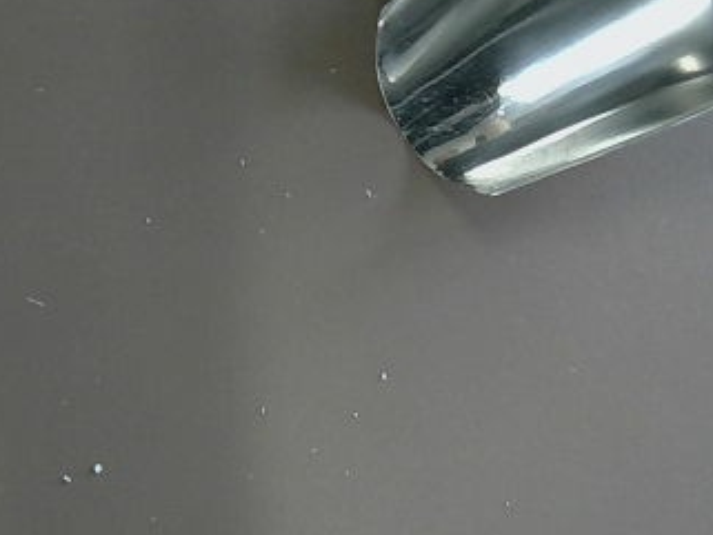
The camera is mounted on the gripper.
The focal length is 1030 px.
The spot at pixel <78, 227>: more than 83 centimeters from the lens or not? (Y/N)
N.

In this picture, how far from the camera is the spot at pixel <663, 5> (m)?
Roughly 0.316 meters.

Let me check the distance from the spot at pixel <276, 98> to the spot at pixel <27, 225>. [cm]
I get 9.4 centimeters.

